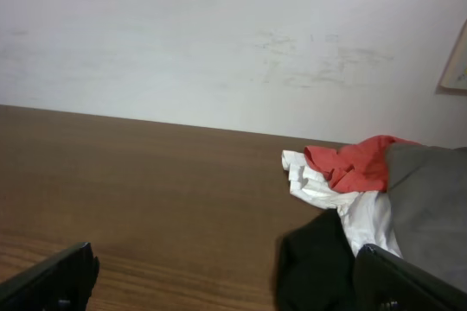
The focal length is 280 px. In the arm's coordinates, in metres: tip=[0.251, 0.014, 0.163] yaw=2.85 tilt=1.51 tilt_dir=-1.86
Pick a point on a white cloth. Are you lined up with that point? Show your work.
White cloth: at (362, 207)
Going straight down, the gripper lands: below the picture
Offset right in the picture ≈ 0.191 m
Offset up in the picture ≈ 0.232 m
Picture right, in the arm's axes = (cos(yaw), sin(yaw)) = (cos(2.85), sin(2.85)) = (-0.958, 0.287)
Picture up, in the arm's axes = (-sin(yaw), cos(yaw)) = (-0.287, -0.958)
Move = offset right × picture right + offset up × picture up = 0.191 × (-0.958, 0.287) + 0.232 × (-0.287, -0.958) = (-0.250, -0.167) m
Target = tip + move = (0.251, 0.014) + (-0.250, -0.167) = (0.001, -0.153) m
Length of the move = √((-0.250)² + (-0.167)²) = 0.301 m
Lined up (within 0.02 m)? 0.301 ≥ 0.02, so no
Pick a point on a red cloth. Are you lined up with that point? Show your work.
Red cloth: at (353, 168)
Going straight down, the gripper lands: below the picture
Offset right in the picture ≈ 0.212 m
Offset up in the picture ≈ 0.321 m
Picture right, in the arm's axes = (cos(yaw), sin(yaw)) = (cos(2.85), sin(2.85)) = (-0.958, 0.287)
Picture up, in the arm's axes = (-sin(yaw), cos(yaw)) = (-0.287, -0.958)
Move = offset right × picture right + offset up × picture up = 0.212 × (-0.958, 0.287) + 0.321 × (-0.287, -0.958) = (-0.295, -0.247) m
Target = tip + move = (0.251, 0.014) + (-0.295, -0.247) = (-0.044, -0.233) m
Length of the move = √((-0.295)² + (-0.247)²) = 0.385 m
Lined up (within 0.02 m)? 0.385 ≥ 0.02, so no
